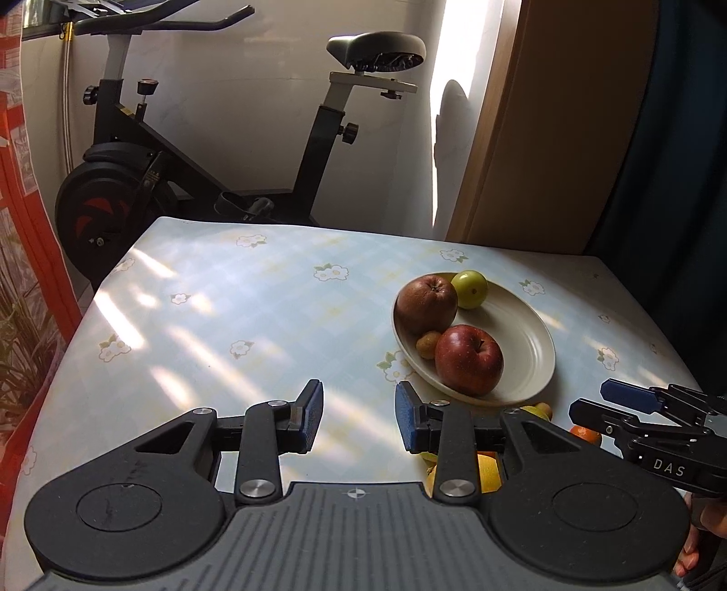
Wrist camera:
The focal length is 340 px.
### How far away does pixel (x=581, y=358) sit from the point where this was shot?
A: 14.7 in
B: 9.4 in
A

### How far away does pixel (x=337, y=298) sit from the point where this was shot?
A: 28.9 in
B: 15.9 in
B

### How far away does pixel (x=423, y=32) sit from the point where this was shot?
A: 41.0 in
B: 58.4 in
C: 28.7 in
C

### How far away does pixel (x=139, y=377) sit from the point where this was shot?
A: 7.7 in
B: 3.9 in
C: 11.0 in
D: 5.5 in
C

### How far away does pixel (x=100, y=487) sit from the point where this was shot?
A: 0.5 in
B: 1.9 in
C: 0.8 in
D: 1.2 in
B

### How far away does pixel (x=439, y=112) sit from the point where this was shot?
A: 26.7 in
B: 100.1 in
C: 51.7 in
A

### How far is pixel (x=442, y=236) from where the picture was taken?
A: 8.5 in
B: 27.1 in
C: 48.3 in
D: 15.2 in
B

